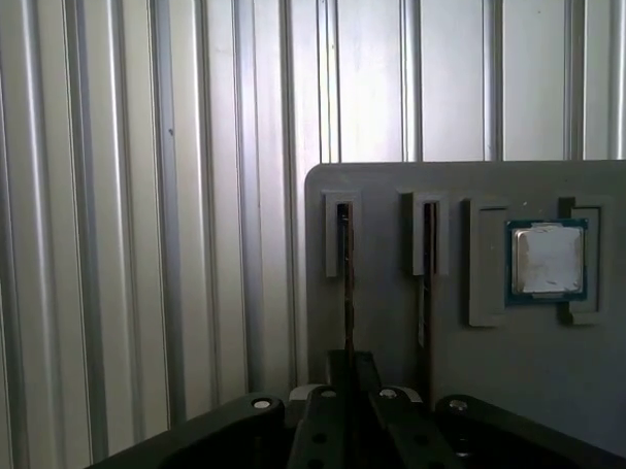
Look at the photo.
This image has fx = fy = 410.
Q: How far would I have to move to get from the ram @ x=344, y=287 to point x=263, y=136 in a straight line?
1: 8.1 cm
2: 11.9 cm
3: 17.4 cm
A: 1: 8.1 cm
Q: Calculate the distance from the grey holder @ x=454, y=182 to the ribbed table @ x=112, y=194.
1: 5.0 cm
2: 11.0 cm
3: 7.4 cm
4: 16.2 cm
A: 4: 16.2 cm
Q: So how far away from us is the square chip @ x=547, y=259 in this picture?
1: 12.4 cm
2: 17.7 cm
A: 2: 17.7 cm
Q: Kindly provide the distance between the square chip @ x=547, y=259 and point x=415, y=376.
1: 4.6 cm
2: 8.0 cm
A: 2: 8.0 cm
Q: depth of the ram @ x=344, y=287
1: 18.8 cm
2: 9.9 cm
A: 1: 18.8 cm
